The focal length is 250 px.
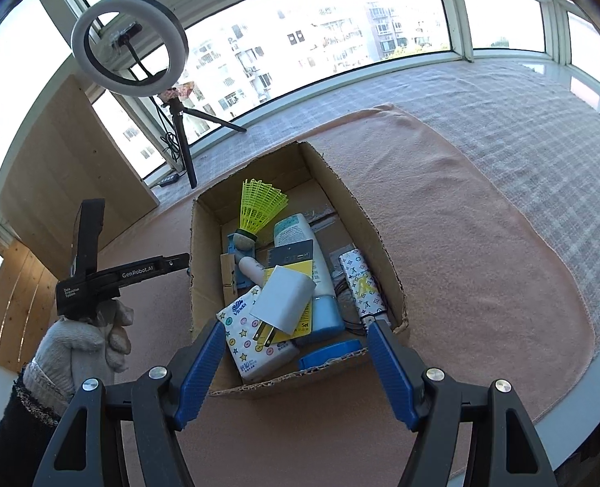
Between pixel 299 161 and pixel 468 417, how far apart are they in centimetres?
32.3

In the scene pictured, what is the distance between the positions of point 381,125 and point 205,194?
30.2 cm

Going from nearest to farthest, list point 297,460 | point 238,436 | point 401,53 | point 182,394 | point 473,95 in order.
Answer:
1. point 182,394
2. point 297,460
3. point 238,436
4. point 473,95
5. point 401,53

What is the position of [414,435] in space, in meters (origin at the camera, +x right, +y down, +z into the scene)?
(0.092, 0.149, 0.140)

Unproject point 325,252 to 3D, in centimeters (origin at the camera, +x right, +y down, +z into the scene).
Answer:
(2.7, 0.9, 26.6)

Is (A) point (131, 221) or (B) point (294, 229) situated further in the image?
(A) point (131, 221)

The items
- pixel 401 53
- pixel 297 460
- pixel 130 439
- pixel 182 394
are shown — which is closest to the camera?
pixel 182 394

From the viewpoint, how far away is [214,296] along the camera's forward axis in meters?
0.253

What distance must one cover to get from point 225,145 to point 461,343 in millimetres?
593

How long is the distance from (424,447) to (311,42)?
0.701 m

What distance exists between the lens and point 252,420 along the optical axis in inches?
7.48

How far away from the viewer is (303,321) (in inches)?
7.48

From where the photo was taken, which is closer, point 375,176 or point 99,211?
point 99,211

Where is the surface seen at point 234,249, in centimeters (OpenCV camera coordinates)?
(-7.6, 0.7, 28.7)

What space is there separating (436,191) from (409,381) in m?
0.256

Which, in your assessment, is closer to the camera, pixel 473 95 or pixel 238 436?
pixel 238 436

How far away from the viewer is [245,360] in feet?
0.634

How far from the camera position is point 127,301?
0.361m

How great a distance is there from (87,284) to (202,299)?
0.394 ft

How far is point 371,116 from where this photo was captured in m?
0.402

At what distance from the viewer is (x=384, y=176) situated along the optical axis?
30.6 centimetres

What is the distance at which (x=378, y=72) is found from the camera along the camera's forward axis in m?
0.520

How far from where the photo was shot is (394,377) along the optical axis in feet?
0.246
